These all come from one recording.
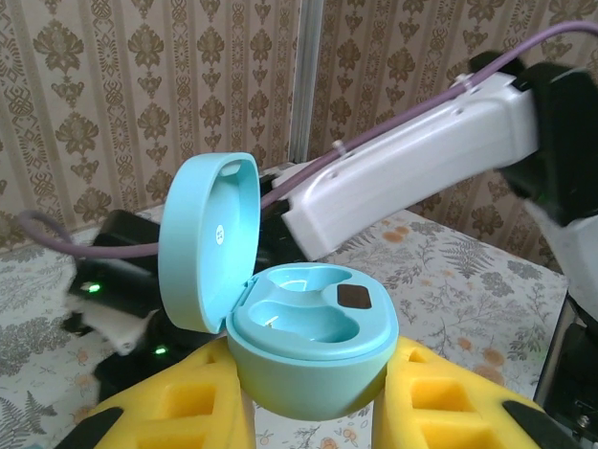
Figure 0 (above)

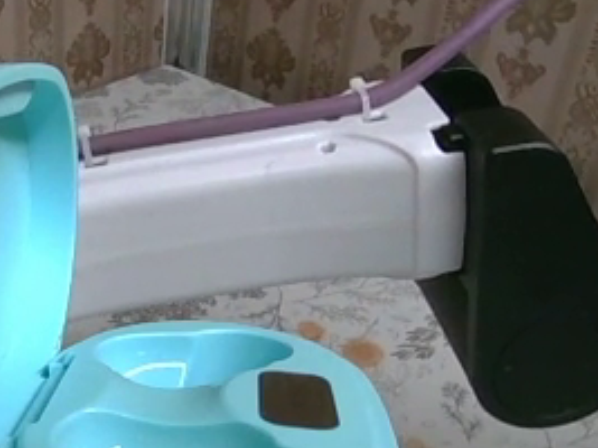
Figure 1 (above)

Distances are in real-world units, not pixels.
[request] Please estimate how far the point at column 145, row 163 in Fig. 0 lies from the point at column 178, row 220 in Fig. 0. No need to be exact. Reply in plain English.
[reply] Somewhere around 757 mm.
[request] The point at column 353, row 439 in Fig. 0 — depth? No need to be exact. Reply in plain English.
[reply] 386 mm or so.
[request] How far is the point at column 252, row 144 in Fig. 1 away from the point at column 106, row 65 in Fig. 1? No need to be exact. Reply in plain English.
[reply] I get 736 mm.
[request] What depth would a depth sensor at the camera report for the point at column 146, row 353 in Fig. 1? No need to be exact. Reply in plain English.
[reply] Approximately 112 mm.
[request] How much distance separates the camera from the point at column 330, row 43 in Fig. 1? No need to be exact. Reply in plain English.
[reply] Close to 973 mm.
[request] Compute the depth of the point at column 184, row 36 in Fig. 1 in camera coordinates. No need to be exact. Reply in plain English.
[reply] Estimated at 1052 mm.
